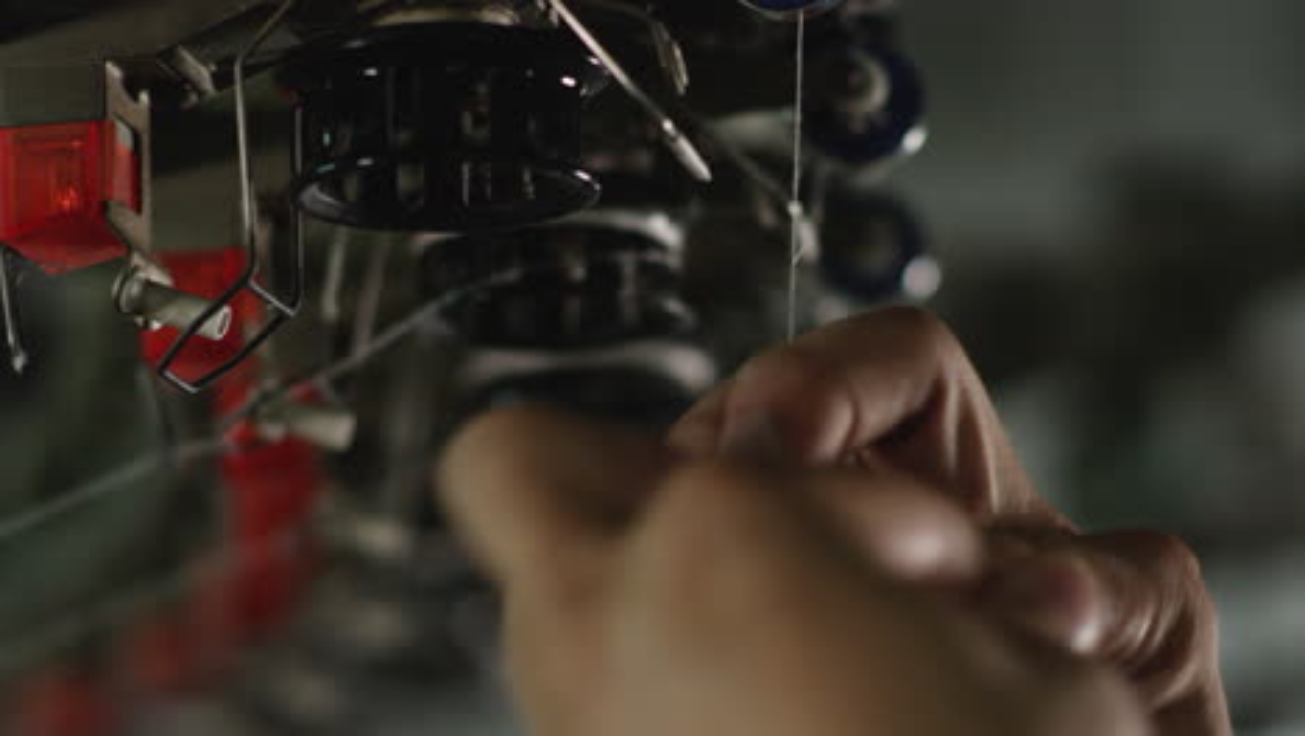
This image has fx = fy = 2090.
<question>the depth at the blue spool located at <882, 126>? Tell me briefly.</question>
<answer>Roughly 41.3 cm from the viewpoint.</answer>
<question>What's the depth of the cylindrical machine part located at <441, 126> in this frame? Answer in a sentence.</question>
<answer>It's roughly 29.6 cm from the lens.</answer>
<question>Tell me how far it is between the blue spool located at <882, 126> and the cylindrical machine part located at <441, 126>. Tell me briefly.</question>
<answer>~13.9 cm</answer>
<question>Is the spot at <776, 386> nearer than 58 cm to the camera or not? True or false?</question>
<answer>True</answer>
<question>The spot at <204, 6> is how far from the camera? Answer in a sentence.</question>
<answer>It's 31.8 cm away.</answer>
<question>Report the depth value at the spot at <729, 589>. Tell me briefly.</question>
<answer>Depth: 21.5 cm.</answer>
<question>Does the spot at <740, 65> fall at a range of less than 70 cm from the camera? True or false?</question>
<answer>True</answer>
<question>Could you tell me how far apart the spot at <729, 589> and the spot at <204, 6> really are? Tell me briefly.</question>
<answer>Around 14.9 cm, point to point.</answer>
